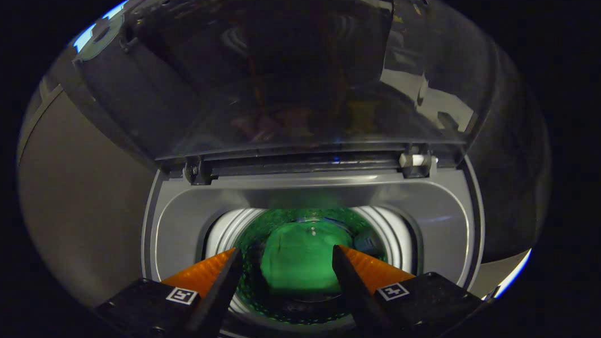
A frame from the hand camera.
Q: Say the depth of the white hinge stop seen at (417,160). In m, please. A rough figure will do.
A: 0.14 metres
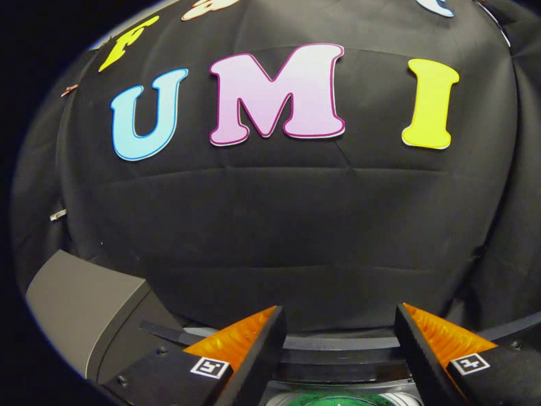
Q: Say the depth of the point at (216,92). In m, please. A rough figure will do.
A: 0.53 metres
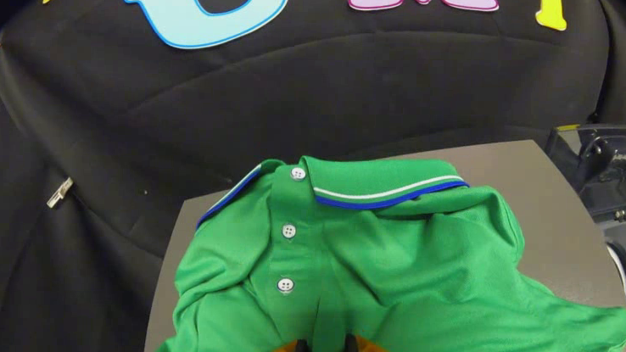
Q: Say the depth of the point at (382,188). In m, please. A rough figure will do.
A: 0.18 metres
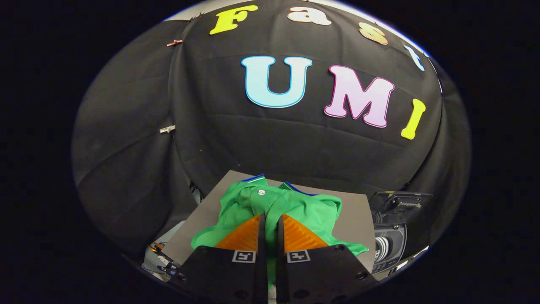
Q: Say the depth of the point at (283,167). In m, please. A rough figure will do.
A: 0.82 metres
